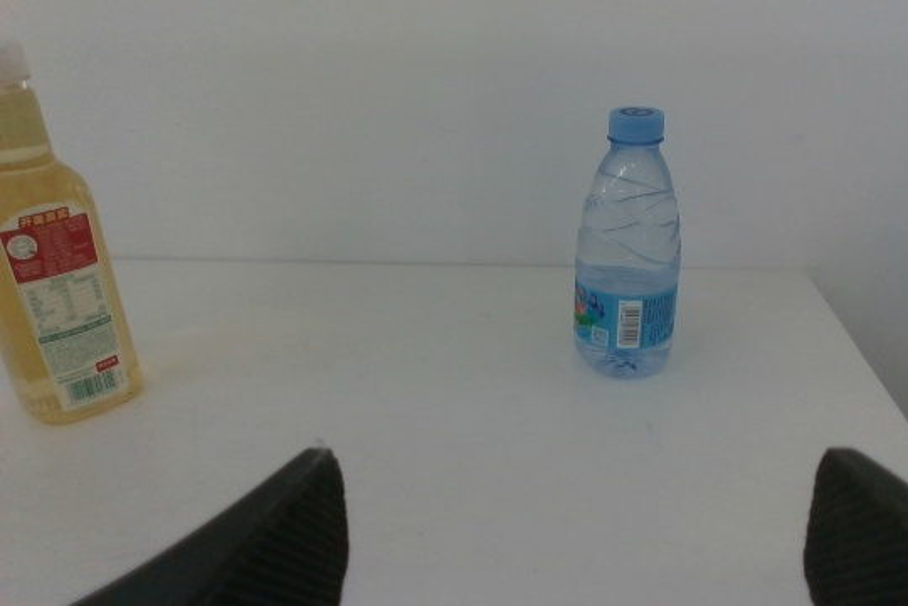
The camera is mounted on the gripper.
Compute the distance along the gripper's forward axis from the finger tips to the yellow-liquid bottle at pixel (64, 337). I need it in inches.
11.1 in
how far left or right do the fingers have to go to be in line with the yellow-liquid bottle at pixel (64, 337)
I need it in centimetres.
left 26.5 cm
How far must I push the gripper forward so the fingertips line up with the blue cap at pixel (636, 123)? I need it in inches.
13.1 in
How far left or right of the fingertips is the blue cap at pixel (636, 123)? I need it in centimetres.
right 4.8 cm
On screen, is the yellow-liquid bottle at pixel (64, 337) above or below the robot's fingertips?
above
